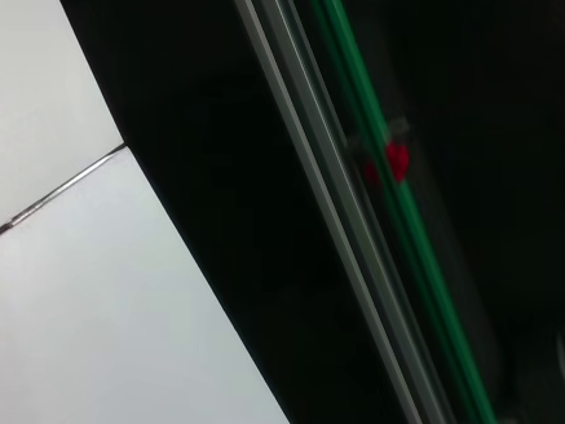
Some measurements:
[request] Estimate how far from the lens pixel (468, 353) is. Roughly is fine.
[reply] 2.1 m.
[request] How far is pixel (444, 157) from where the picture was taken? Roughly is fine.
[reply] 2.3 m.
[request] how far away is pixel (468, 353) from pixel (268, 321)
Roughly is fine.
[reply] 0.6 m.
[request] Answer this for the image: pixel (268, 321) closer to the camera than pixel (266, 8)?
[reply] No.
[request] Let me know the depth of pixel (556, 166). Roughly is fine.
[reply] 2.2 m.
